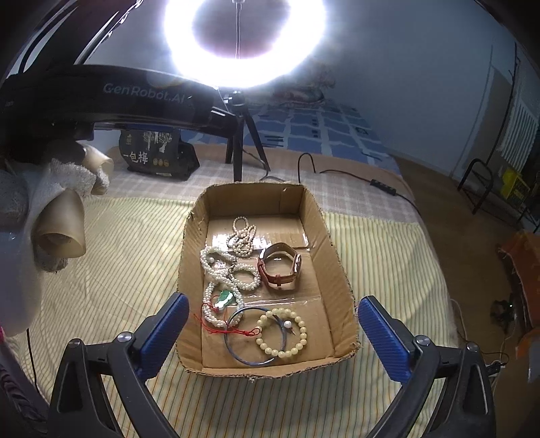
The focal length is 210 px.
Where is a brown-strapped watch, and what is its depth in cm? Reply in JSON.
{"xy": [278, 280], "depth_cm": 25.4}
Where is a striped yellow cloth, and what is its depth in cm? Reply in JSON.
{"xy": [105, 291], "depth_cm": 23.6}
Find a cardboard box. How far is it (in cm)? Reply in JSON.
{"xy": [284, 212], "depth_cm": 35.6}
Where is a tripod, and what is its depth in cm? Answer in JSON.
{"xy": [237, 101], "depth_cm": 32.8}
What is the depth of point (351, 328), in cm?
18.7
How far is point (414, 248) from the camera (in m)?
0.32
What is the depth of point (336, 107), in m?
1.12
